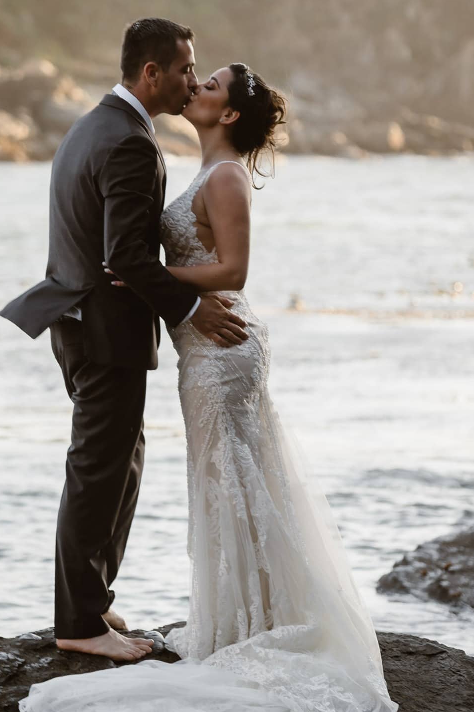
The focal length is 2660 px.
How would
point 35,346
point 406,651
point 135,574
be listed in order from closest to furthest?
point 406,651 < point 135,574 < point 35,346

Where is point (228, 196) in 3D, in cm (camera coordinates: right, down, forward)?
(-3, -52, 874)

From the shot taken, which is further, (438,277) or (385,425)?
(438,277)

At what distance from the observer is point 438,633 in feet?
37.6

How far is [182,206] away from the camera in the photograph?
9.01m

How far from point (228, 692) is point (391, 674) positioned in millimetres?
1002

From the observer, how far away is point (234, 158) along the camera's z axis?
8.92 metres

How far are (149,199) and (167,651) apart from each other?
5.32 ft

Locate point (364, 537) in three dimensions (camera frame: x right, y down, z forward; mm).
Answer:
(688, 978, 14410)

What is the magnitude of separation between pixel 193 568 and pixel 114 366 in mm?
760

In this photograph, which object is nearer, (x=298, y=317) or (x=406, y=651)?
(x=406, y=651)

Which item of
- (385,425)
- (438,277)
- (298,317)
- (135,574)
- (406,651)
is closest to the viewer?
(406,651)

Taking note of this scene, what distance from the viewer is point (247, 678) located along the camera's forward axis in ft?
26.8

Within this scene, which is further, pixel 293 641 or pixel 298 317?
pixel 298 317

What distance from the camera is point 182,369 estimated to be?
9.21 meters

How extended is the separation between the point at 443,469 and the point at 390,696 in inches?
357

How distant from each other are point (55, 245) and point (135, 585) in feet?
12.6

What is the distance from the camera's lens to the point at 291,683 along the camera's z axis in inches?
321

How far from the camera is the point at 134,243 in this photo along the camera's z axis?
27.6 ft

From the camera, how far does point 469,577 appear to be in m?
12.4

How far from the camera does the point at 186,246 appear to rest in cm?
898

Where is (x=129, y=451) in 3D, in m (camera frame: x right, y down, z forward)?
(-0.36, 0.32, 8.94)

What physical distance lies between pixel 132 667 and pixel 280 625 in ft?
2.27
